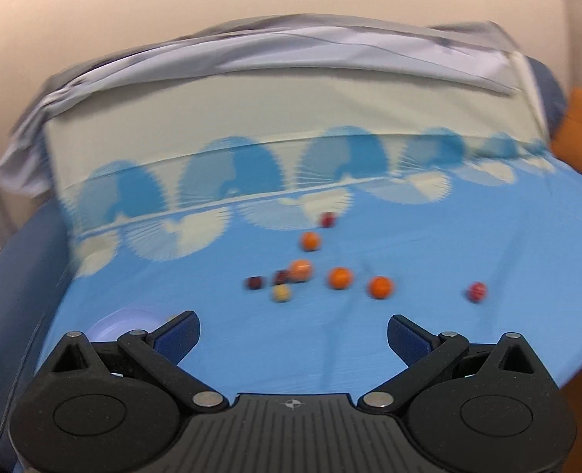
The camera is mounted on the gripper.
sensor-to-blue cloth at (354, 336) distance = 39.8 centimetres
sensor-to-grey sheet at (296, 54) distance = 60.3 centimetres
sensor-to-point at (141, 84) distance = 56.1 centimetres
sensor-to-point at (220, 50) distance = 55.7 centimetres
